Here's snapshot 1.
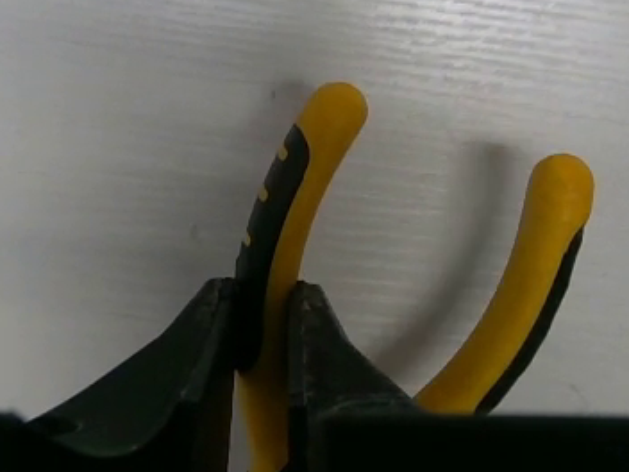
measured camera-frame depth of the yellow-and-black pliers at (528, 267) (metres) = 0.142
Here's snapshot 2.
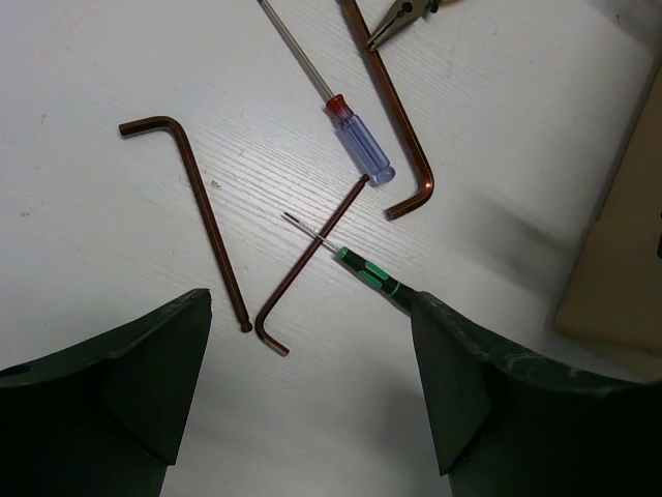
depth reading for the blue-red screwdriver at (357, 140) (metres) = 0.302
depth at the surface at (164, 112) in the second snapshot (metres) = 0.278
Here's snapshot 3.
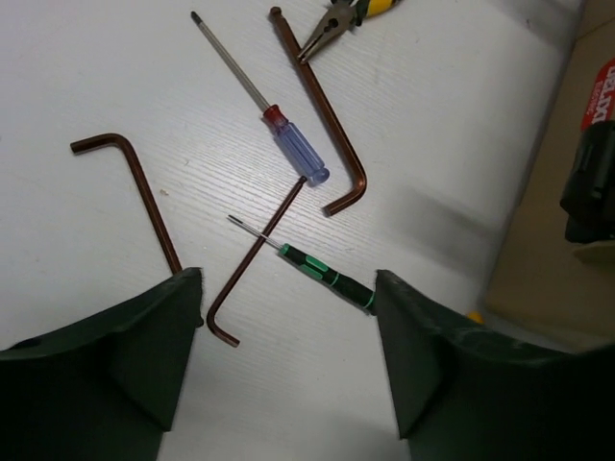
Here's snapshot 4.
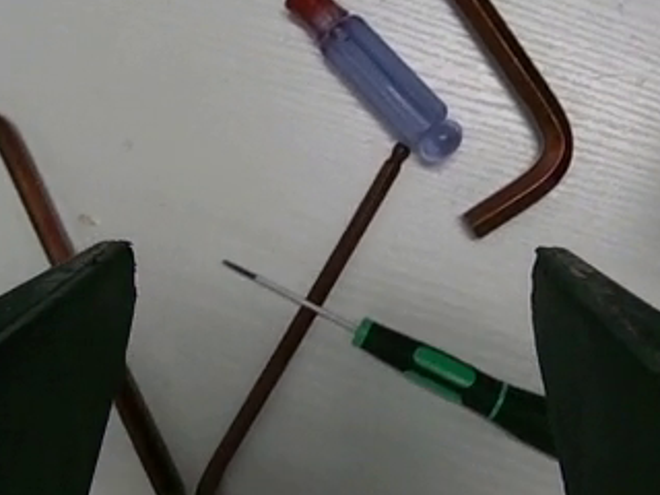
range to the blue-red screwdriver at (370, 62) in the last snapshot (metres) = 0.260
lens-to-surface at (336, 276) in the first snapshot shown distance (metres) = 0.171
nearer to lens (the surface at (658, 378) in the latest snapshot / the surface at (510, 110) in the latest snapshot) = surface at (658, 378) in the latest snapshot
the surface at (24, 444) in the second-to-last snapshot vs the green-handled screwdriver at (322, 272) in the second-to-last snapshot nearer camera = surface at (24, 444) in the second-to-last snapshot
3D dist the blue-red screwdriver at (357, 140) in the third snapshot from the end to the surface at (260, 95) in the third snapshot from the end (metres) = 0.078
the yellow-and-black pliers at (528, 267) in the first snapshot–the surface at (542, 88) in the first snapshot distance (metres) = 0.044
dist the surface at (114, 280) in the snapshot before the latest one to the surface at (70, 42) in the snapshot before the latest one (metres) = 0.180
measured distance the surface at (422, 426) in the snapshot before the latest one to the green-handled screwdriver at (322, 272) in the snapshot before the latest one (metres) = 0.215
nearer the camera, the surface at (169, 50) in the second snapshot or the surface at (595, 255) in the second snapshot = surface at (169, 50) in the second snapshot
